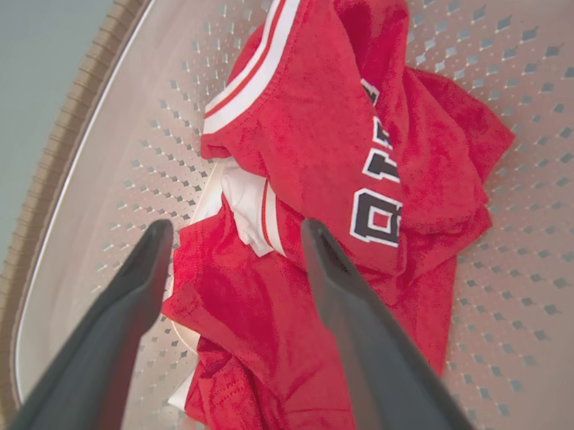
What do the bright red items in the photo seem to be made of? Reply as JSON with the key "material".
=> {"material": "fabric"}
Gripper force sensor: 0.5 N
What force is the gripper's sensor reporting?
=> The gripper's force sensor is reporting 0.5 N.
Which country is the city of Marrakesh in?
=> Morocco
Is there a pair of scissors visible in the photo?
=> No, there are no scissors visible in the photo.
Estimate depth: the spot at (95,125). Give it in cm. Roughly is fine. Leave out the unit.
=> 15
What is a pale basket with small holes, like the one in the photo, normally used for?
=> It is normally used for holding laundry.
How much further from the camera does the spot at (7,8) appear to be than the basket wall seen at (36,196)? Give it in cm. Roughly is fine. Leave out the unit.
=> 17
